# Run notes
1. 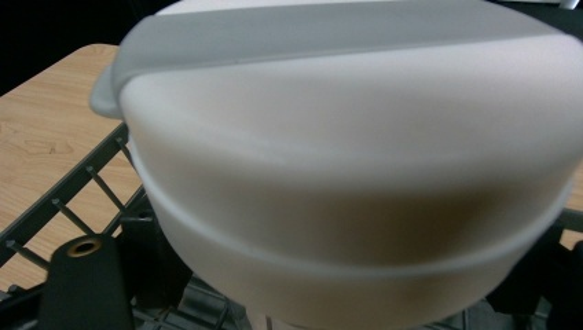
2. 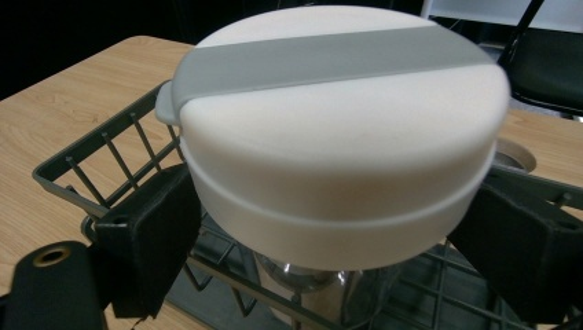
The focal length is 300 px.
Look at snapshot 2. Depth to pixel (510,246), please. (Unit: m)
~0.069 metres
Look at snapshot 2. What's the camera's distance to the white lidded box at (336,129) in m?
~0.048 metres
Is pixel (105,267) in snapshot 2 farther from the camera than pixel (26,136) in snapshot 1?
no
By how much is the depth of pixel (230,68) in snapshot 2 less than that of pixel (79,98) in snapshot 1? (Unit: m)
0.289 metres
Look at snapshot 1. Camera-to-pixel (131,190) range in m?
~0.256 metres
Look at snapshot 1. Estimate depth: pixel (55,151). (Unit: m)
~0.292 metres
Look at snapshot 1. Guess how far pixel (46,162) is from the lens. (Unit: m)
~0.281 metres
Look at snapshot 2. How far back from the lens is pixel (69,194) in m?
~0.122 metres
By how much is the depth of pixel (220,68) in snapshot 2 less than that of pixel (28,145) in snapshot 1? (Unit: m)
0.237 metres
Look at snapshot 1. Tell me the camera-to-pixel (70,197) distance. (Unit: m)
~0.130 metres
